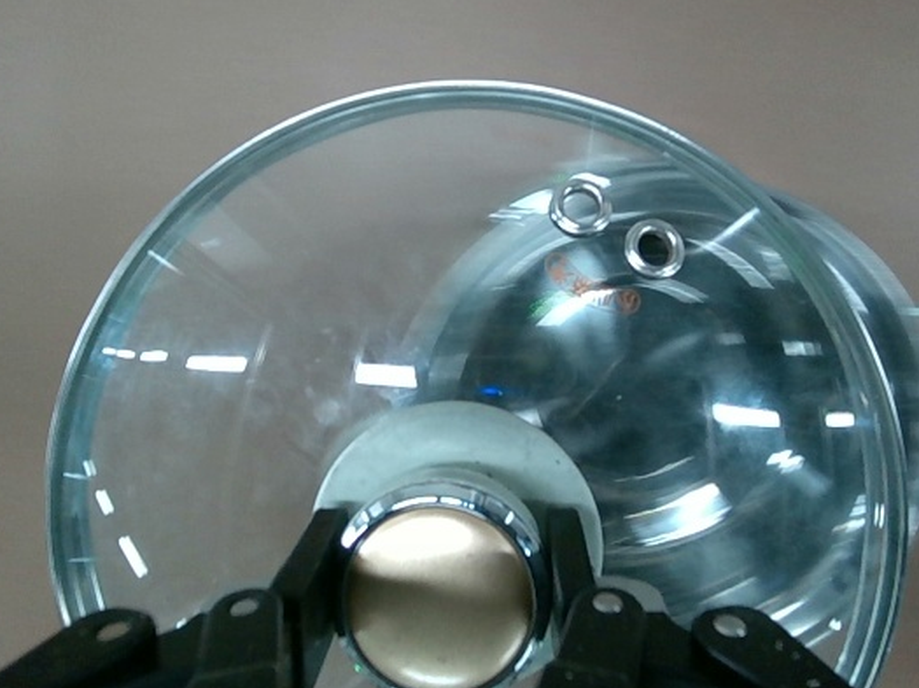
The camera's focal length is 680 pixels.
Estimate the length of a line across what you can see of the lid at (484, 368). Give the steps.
Real size: about 23.3 cm
Edges: (83, 333), (892, 405)
Apparent size = sqrt((892 - 83)^2 + (405 - 333)^2) = 812 px
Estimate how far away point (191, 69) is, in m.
0.412
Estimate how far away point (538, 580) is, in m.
0.139
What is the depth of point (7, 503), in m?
0.443
